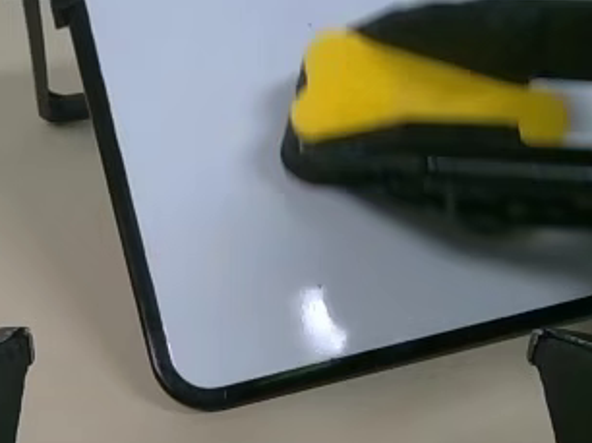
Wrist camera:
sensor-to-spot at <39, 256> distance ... 224 mm
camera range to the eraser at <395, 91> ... 189 mm
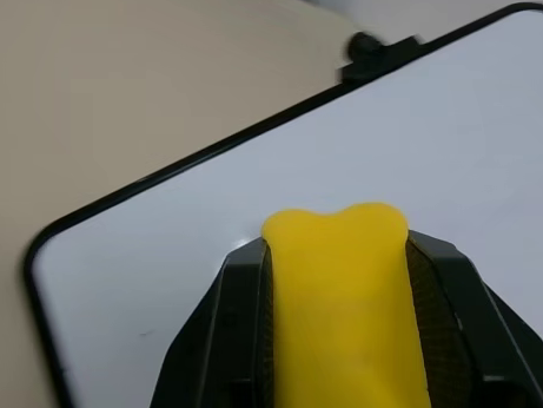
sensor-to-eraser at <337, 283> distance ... 91 mm
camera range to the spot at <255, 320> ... 71 mm
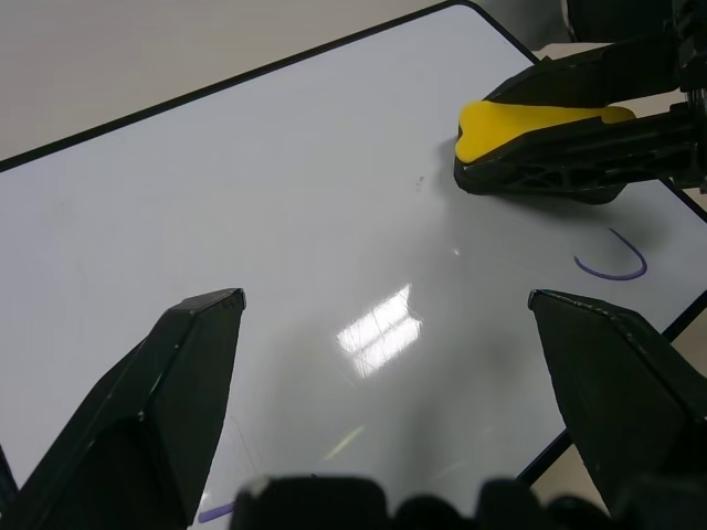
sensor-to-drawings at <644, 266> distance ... 186 mm
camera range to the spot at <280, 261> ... 165 mm
